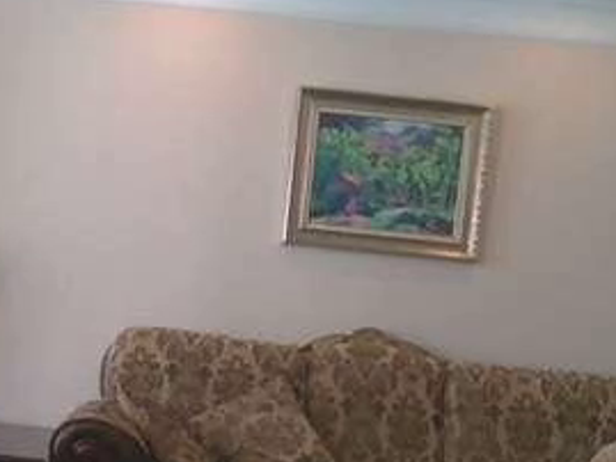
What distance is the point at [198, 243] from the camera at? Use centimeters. ~369 centimeters
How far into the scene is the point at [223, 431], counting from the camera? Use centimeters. ~313 centimeters
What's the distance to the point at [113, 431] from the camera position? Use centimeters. ~269 centimeters
